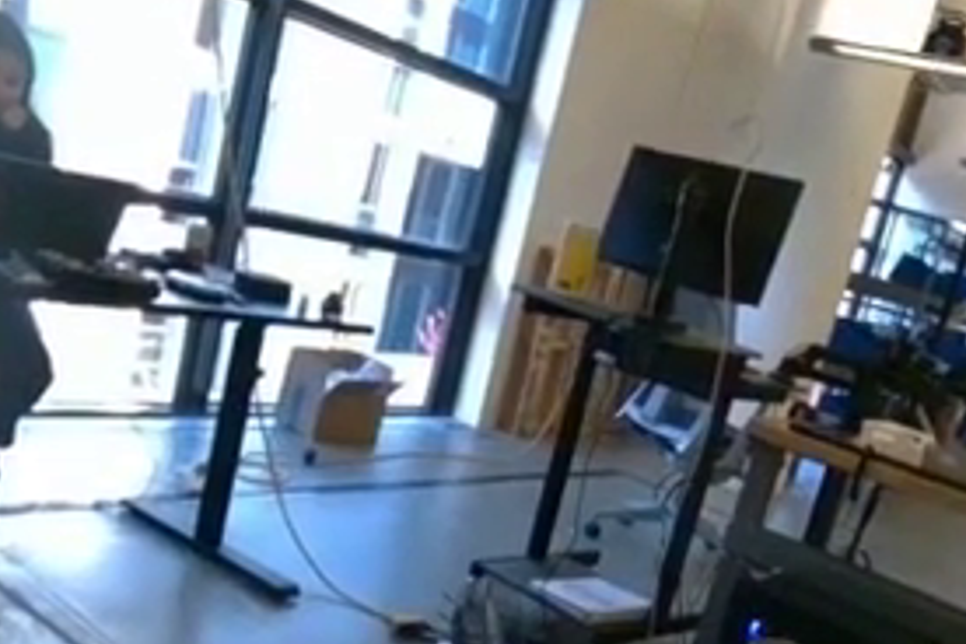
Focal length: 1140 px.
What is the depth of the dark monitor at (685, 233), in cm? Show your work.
Actual size ≈ 50.2 cm
Opposite edges: (610, 209), (773, 263)
Size in the image = √((773 − 610)² + (263 − 209)²) = 172 px
Depth = focal length × actual size ÷ size in the image = 1140 × 50.2 ÷ 172 = 332.7 cm
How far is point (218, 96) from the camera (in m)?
4.098
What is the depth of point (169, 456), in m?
3.875
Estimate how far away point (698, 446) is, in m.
3.337
